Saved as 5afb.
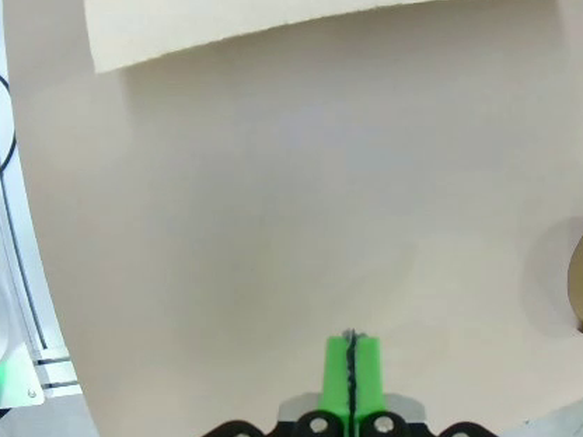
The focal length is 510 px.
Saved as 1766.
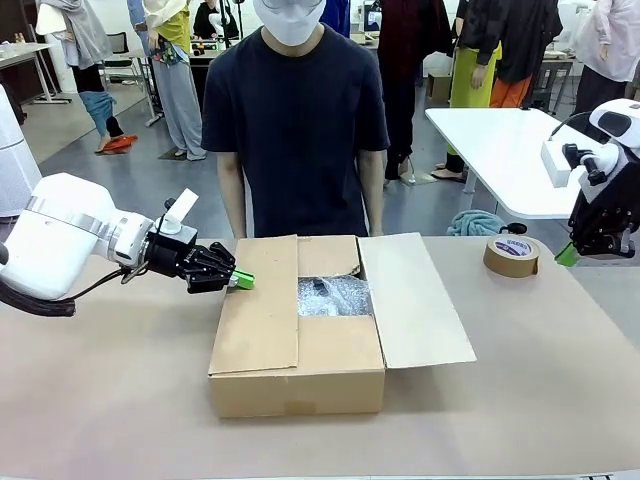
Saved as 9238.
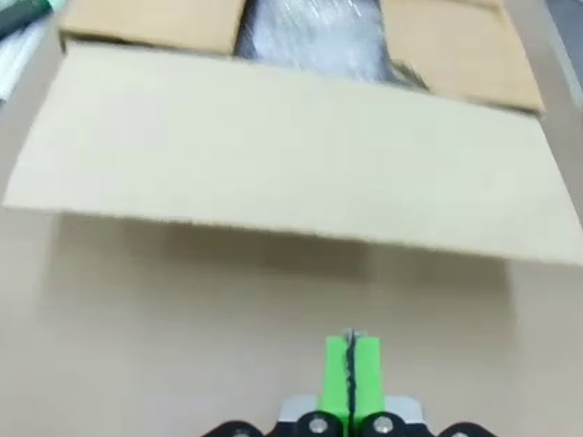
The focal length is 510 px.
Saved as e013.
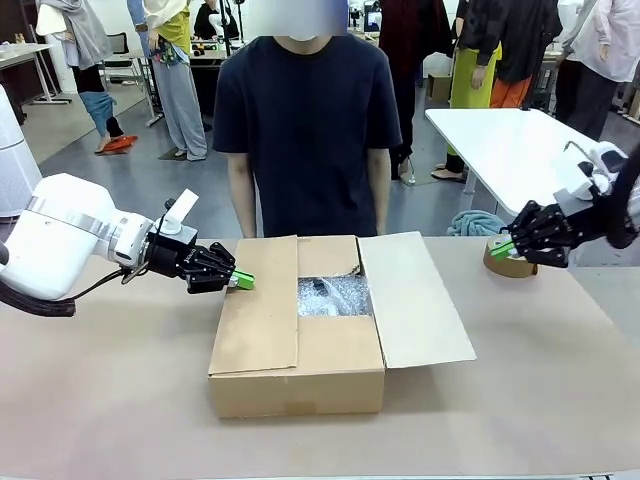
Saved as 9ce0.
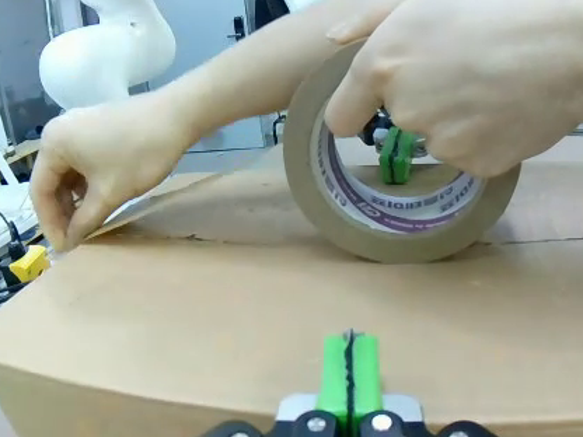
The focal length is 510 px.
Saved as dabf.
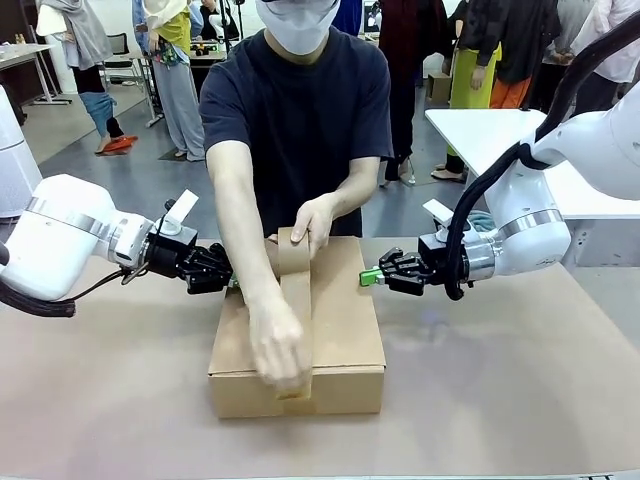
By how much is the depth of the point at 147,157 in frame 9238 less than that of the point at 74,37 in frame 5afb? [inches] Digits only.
3.0
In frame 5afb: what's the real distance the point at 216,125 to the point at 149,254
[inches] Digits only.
4.2
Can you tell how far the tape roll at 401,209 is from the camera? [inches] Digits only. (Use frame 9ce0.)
10.3
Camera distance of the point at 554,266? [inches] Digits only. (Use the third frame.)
15.8
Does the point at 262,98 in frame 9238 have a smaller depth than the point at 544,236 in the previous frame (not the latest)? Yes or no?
no
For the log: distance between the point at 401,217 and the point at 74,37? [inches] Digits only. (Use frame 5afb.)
11.2
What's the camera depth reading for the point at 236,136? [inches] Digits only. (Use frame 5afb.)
13.9
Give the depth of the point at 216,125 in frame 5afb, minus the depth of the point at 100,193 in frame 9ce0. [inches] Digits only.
2.2
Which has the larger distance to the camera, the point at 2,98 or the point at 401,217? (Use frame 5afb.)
point at 2,98
